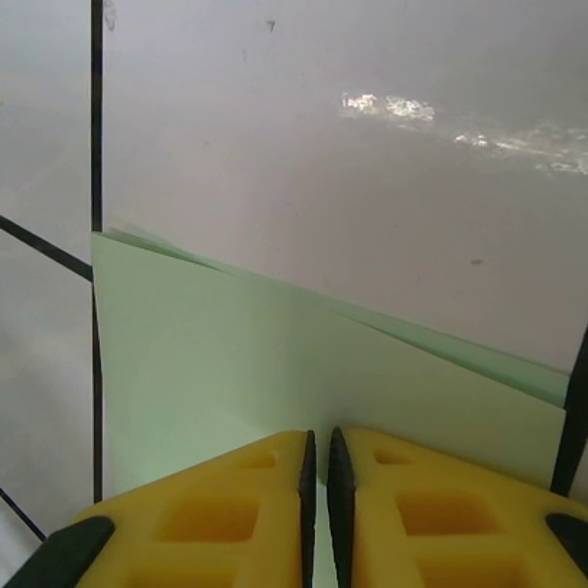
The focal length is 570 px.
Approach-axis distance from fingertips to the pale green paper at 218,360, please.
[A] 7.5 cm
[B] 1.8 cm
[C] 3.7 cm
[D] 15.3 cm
[B] 1.8 cm
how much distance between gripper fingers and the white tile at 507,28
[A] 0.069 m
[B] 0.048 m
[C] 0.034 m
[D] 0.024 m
[A] 0.069 m
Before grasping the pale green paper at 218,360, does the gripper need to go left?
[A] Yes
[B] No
[A] Yes
